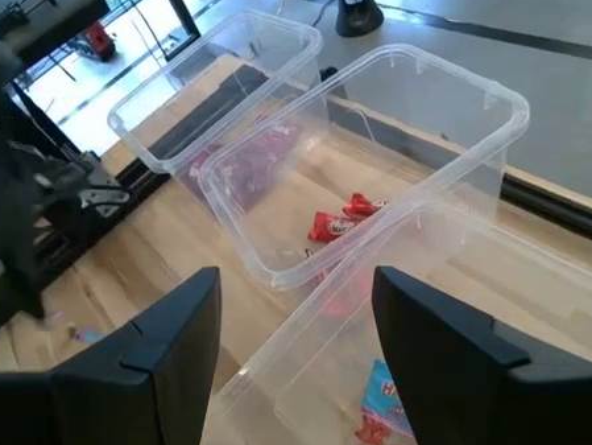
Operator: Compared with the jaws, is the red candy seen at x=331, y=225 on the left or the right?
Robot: right
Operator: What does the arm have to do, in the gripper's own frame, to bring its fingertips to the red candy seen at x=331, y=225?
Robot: right: 7.1 cm, then down: 14.2 cm, then forward: 38.2 cm
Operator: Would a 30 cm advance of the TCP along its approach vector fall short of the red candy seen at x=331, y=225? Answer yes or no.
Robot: yes
